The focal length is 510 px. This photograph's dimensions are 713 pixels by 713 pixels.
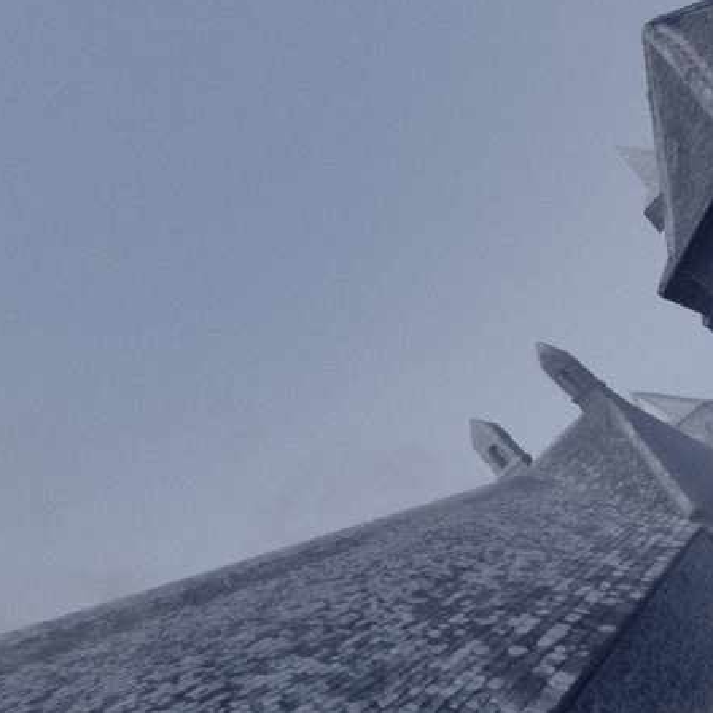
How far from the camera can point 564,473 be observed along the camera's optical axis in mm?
24142

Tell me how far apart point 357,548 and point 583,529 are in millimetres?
7232

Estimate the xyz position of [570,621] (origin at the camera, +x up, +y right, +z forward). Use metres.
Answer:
(-5.06, 4.06, 9.56)

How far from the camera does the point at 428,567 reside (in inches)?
517

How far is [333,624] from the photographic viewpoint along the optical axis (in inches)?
393

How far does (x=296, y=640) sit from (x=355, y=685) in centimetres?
204

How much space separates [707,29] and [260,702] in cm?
1461

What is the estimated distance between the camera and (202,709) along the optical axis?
7.21 meters

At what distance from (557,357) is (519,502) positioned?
28.0 ft

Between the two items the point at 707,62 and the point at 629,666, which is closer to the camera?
the point at 629,666

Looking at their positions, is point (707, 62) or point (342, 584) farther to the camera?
point (342, 584)

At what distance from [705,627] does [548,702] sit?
7091 mm

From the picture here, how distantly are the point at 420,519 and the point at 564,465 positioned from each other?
9566 mm

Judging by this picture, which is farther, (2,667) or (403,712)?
(2,667)

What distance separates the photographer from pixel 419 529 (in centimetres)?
1730

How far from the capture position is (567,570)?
40.5 ft

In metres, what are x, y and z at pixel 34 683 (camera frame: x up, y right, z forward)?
(-5.46, -5.37, 8.19)

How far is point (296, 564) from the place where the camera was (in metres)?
14.2

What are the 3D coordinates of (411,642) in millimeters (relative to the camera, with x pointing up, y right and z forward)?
(-5173, 985, 9010)

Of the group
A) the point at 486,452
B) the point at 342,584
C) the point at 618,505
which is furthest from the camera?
the point at 486,452

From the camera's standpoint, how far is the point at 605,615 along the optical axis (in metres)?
9.77

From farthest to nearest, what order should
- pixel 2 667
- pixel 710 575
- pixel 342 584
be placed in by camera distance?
1. pixel 710 575
2. pixel 342 584
3. pixel 2 667

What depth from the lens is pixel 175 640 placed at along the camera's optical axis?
9673 millimetres
